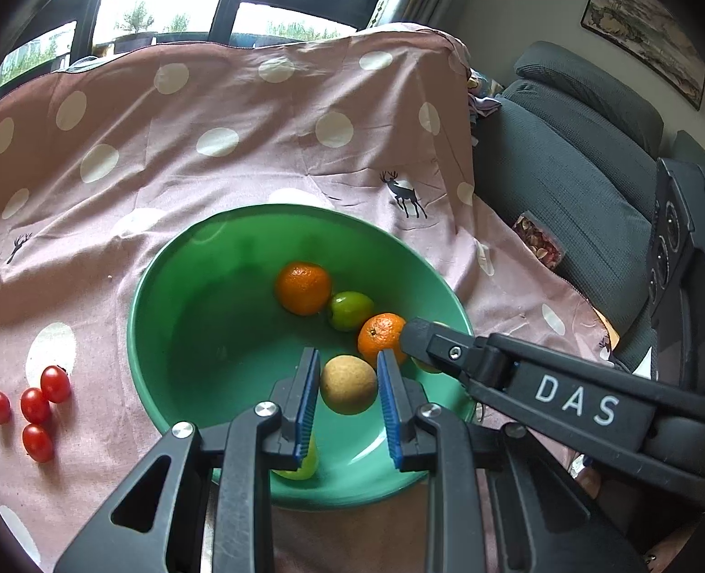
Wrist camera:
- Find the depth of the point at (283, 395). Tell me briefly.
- The camera is separated from the point at (283, 395) by 8.6 cm.
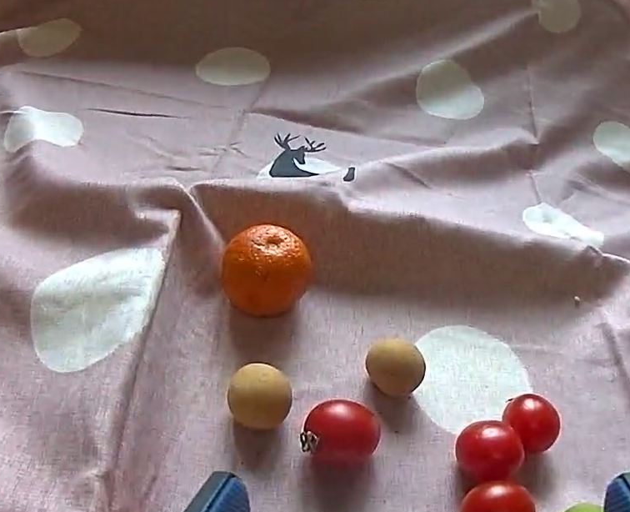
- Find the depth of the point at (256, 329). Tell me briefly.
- The camera is separated from the point at (256, 329) by 24.4 cm.
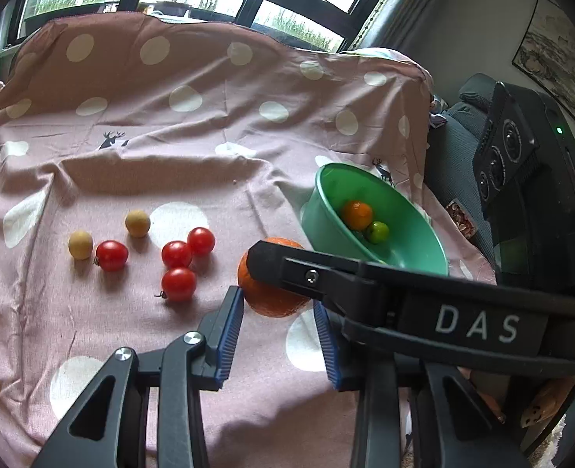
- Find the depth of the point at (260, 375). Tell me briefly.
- The camera is separated from the point at (260, 375) by 16.4 cm.
